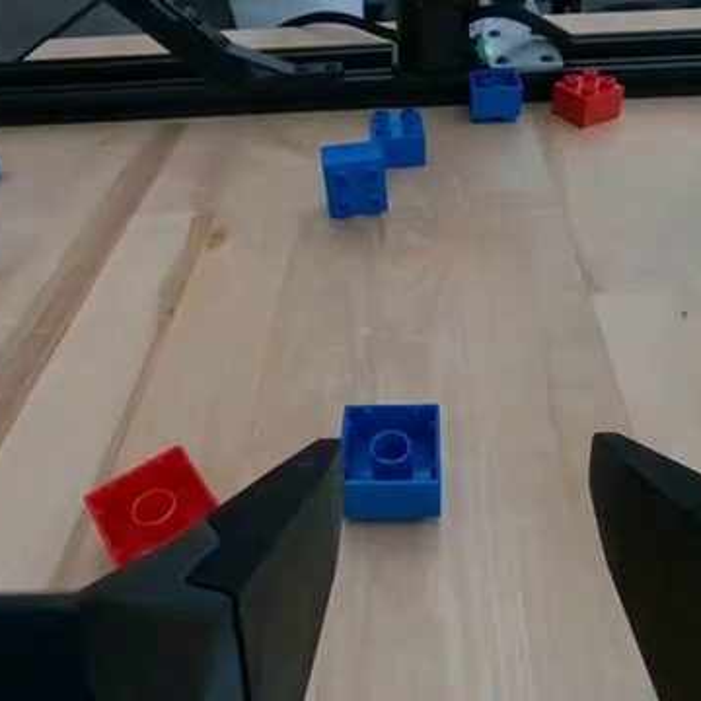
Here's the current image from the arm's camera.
- To stretch a string straight from the camera to one object, which needs the shorter string, the small blue block located at 495,100 or the red block located at 154,503?
- the red block
- Would the red block located at 154,503 have to move leftward in the picture to reach its centre?
- no
- Of the two ends of the x-interval covering the small blue block located at 495,100 and the red block located at 154,503, which, left or right, is set by the red block located at 154,503?
- left
- If rows were numbered upward starting from the bottom edge, which of the red block located at 154,503 or the small blue block located at 495,100 would be in a higher-numbered row?
- the small blue block
- Switching sharp focus from the small blue block located at 495,100 to the red block located at 154,503, should the focus distance move farther or nearer?
- nearer
- If someone viewed this photo upside down, would the red block located at 154,503 look higher than the small blue block located at 495,100 to them?
- yes
